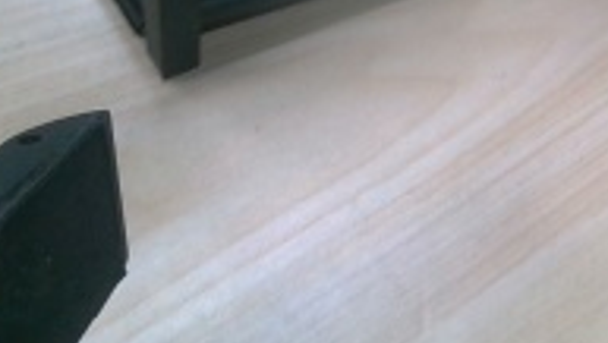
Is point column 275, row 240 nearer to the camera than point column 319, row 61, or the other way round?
point column 275, row 240

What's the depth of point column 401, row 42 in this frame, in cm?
18.6cm

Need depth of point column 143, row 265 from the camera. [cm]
14.4cm

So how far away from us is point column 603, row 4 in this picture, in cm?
20.7cm

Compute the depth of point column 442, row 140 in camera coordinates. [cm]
17.0cm

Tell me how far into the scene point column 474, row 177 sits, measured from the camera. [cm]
16.5cm

